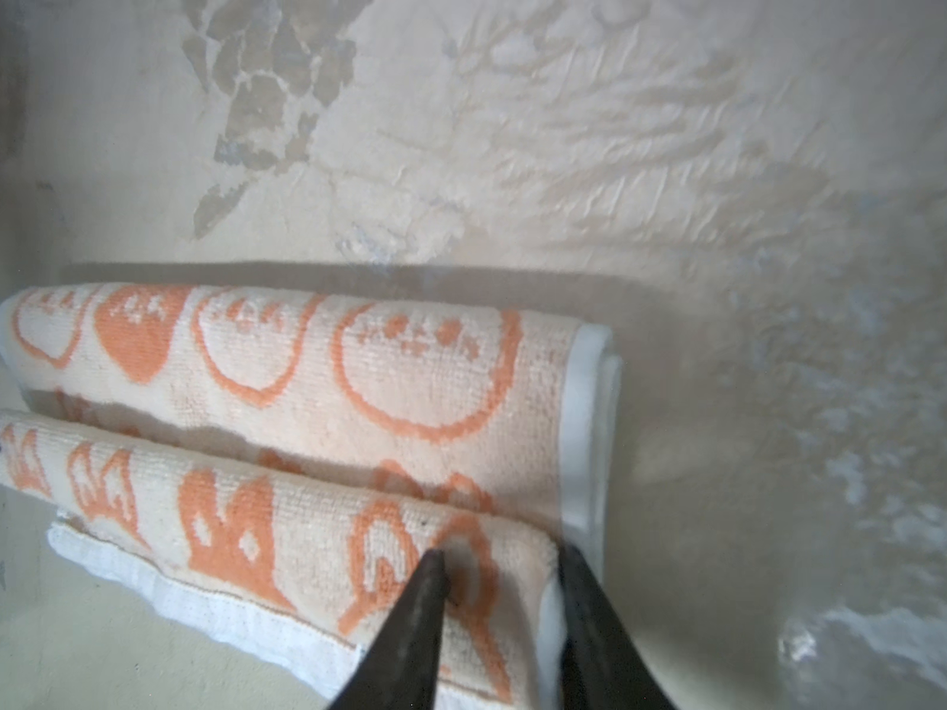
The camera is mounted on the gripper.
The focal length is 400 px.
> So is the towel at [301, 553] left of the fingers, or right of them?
Left, judging by the image.
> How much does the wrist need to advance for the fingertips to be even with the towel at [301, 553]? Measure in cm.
About 1.0 cm.
